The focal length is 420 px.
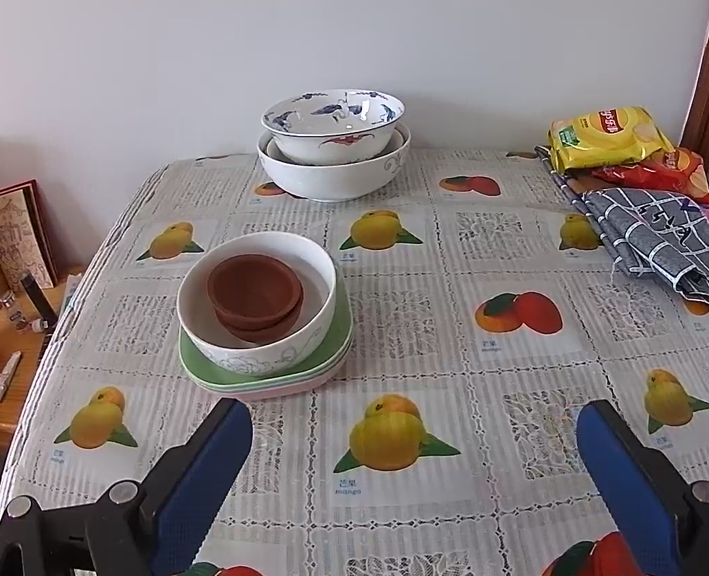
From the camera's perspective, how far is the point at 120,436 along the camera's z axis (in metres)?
0.290

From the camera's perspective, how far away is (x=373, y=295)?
397mm

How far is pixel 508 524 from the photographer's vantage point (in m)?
0.233

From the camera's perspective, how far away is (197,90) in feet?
1.880

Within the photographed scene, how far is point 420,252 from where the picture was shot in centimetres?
44.2

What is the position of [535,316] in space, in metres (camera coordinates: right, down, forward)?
(0.167, 0.027, 0.367)

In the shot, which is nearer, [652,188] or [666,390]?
[666,390]

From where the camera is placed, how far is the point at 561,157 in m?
0.526

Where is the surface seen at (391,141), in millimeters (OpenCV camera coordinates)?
(44, -189, 524)

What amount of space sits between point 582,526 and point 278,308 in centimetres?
26.9

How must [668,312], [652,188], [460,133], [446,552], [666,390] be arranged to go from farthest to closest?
[460,133]
[652,188]
[668,312]
[666,390]
[446,552]

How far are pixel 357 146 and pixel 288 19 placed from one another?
25.3cm

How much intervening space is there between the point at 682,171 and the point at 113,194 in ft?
3.103

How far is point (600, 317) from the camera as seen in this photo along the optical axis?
1.189ft

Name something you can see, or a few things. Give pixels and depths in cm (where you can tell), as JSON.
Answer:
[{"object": "larger white bowl", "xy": [333, 172], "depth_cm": 45.2}, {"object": "folded grey checked cloth", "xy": [689, 249]}, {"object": "fruit-print tablecloth", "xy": [455, 302], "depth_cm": 38.5}, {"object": "blue-patterned bowl", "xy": [333, 122], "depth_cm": 57.5}]

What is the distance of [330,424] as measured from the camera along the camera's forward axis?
302mm

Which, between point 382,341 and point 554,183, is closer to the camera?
point 382,341

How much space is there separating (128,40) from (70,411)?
1.765ft
